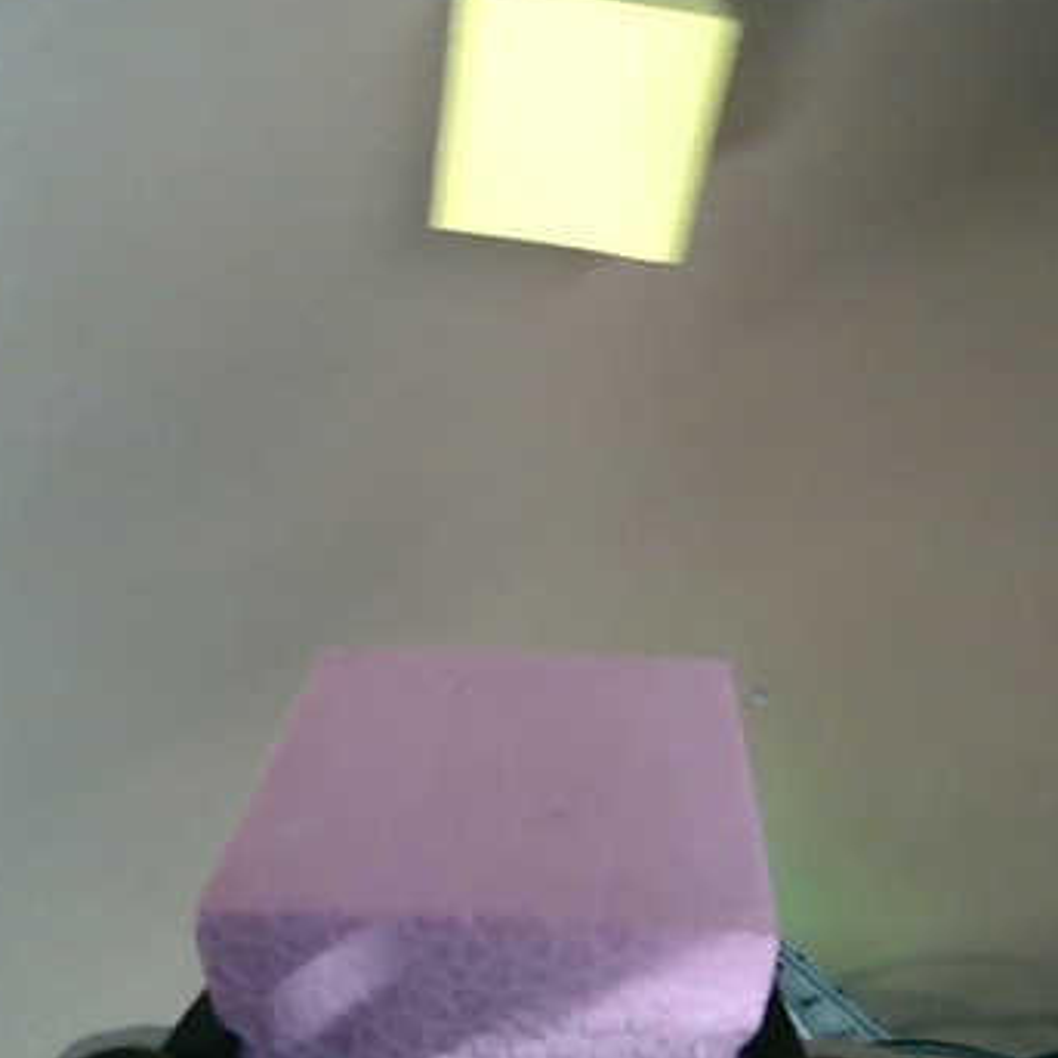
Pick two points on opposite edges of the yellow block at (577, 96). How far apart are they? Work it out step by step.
True size: about 6.5 cm
Edge pixels: (447, 75), (718, 120)
Size in pixels = sqrt((718 - 447)^2 + (120 - 75)^2) = 275 px
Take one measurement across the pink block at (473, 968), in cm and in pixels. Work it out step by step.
True size: about 5.9 cm
Edge pixels: (205, 968), (772, 968)
Size in pixels = 772 - 205 = 567 px
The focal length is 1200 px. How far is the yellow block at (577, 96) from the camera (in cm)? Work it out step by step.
Depth = focal length * true size / size in pixels = 1200 * 6.5 / 275 = 28.4 cm
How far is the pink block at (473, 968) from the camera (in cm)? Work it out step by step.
Depth = focal length * true size / size in pixels = 1200 * 5.9 / 567 = 12.5 cm
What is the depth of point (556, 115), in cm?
28.1
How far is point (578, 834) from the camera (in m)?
0.137
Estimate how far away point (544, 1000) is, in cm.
12.5
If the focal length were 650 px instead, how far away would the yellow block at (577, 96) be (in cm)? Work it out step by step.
Depth = focal length * true size / size in pixels = 650 * 6.5 / 275 = 15.4 cm
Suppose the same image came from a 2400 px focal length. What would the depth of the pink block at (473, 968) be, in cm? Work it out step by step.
Depth = focal length * true size / size in pixels = 2400 * 5.9 / 567 = 25.0 cm
